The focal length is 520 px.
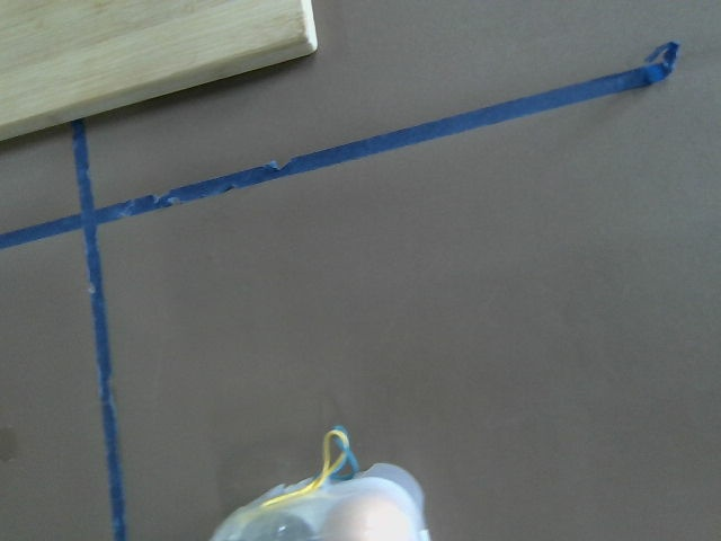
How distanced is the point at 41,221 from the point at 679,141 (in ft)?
1.260

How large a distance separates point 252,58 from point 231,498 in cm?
25.7

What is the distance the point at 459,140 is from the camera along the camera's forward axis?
0.290 metres

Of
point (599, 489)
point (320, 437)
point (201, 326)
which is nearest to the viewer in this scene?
point (599, 489)

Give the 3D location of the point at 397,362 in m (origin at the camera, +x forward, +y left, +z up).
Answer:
(0.287, -0.019, -0.052)

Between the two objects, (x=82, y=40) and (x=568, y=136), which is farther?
(x=82, y=40)

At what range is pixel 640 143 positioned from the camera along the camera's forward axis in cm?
27.0

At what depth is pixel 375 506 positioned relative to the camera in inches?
9.42

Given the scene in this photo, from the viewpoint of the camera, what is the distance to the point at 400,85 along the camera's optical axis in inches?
11.80

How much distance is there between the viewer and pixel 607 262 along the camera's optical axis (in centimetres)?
26.8

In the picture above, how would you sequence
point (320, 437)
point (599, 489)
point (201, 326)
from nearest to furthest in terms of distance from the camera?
point (599, 489), point (320, 437), point (201, 326)

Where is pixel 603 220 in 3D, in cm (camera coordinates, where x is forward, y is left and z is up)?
(27.0, -12.5, 2.5)

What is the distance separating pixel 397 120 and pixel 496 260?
3.85 inches

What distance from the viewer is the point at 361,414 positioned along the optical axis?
28.9 cm

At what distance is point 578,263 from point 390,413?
5.04 inches

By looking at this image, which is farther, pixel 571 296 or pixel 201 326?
pixel 201 326

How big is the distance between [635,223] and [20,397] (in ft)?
1.256

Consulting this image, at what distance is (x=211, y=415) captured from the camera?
12.11 inches

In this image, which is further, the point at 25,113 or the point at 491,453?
the point at 25,113

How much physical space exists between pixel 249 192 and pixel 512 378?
184 millimetres

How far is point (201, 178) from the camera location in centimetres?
32.2

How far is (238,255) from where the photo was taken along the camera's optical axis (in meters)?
0.312

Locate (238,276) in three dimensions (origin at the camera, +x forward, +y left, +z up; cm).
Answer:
(31.1, 7.4, -0.5)
